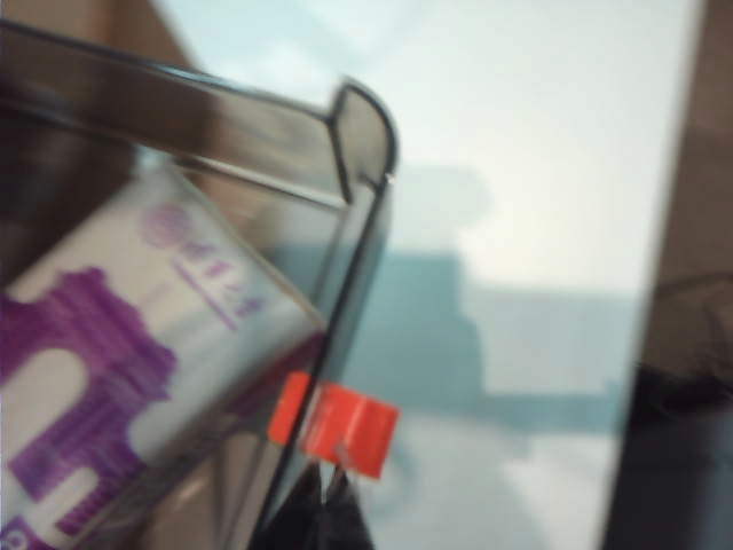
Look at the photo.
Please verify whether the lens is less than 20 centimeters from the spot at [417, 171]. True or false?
False.

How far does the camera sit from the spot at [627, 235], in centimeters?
23.7 centimeters.

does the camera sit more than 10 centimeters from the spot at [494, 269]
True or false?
True.

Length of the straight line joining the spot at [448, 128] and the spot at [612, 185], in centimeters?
8.2 centimeters.

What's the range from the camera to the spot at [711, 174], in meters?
1.026 meters.

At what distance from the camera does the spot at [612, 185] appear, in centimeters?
24.4 centimeters.

